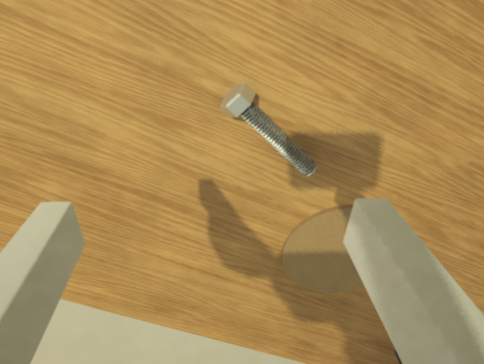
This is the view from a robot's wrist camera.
Along the approach axis, how far is the bolt ahead of the jaws, in cm? Roughly is fine. Return JSON. Answer: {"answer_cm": 10}
In the gripper's frame, what is the left/right and up/down move toward the coaster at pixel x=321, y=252, in cm? Roughly is fine. Return JSON. Positive means right and down. Answer: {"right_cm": 9, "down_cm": 13}
The spot at pixel x=167, y=247 — how much sideways and how much up or down to line up, in cm? Roughly is fine. Return JSON. Count right and down as positive. Answer: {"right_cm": -4, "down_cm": 13}
How far does the hand have to reach forward to get level with the coaster, in cm? Roughly is fine. Return JSON. Answer: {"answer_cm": 11}
What's the sideways correction so the jaws line up with the bolt, in cm? Roughly is fine. Return JSON. Use signs: + is right. Answer: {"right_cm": 3}
how far forward must the claw go to be level with the spot at pixel x=167, y=247
Use cm. Roughly is fine. Return JSON. Answer: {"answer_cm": 11}
